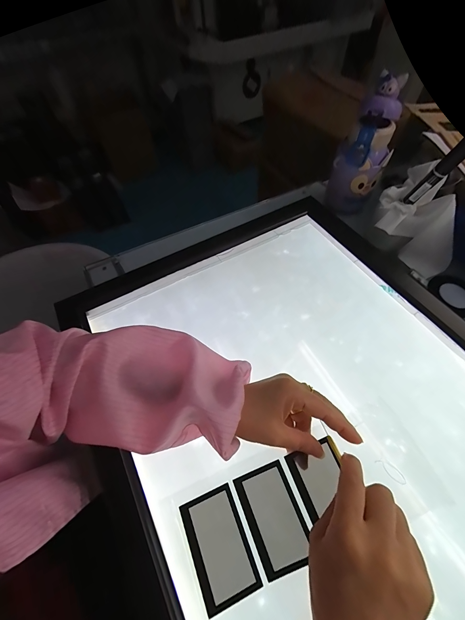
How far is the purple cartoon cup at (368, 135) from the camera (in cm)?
46.9
